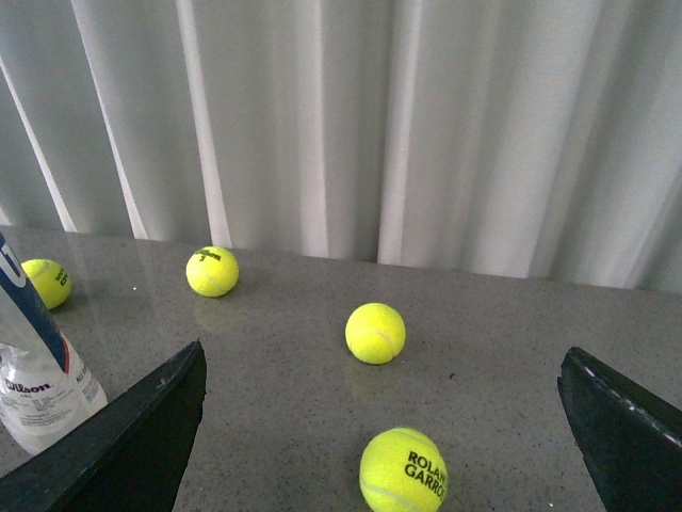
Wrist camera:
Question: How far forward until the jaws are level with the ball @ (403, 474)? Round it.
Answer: 12 cm.

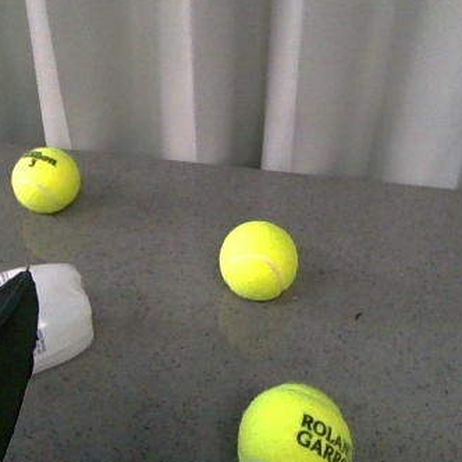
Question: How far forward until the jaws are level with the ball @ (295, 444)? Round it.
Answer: 12 cm.

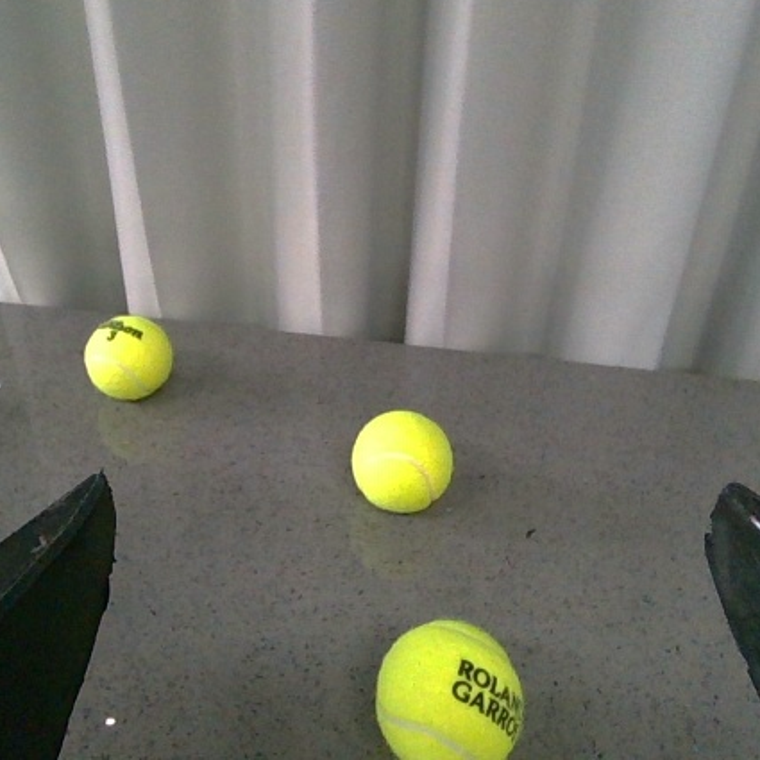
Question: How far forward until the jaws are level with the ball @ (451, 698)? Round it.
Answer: 12 cm.

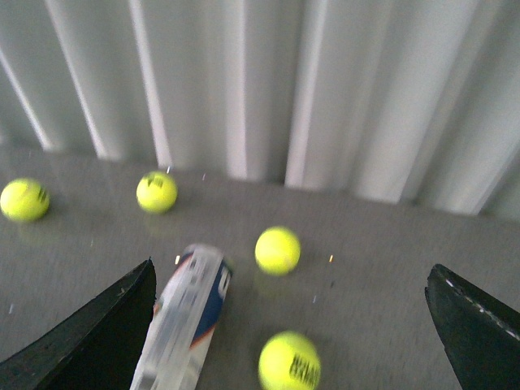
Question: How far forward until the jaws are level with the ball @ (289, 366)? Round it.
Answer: 13 cm.

